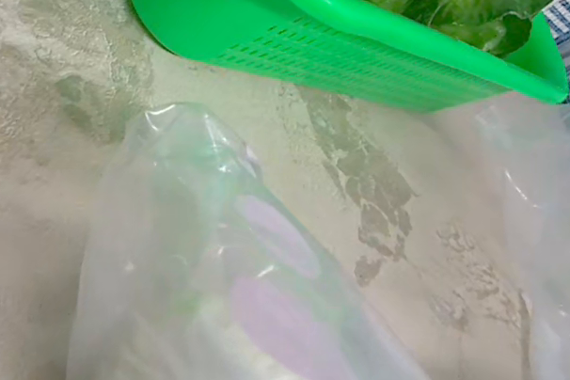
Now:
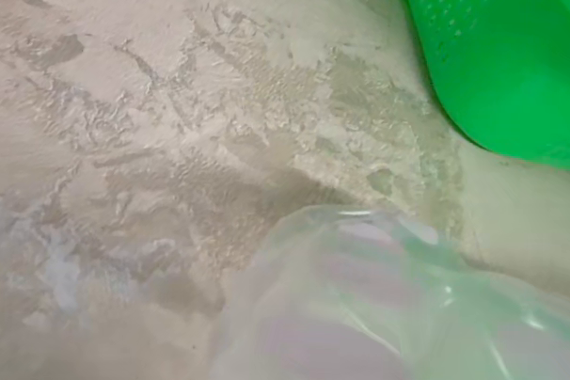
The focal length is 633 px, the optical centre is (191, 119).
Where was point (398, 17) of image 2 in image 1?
out of view
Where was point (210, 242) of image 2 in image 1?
out of view
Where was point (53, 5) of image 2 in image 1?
out of view
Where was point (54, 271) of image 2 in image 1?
out of view
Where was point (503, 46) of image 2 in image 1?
out of view
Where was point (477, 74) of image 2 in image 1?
out of view
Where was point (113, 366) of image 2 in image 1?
out of view
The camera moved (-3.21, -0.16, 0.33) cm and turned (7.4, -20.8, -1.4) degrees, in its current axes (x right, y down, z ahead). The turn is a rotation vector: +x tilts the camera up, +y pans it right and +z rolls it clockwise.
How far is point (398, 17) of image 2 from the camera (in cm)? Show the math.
Same point in image 1: out of view, so can't triangulate
Depth by eye ≈ 32.6 cm
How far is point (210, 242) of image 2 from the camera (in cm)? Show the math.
Same point in image 1: out of view, so can't triangulate
Depth by eye ≈ 21.3 cm
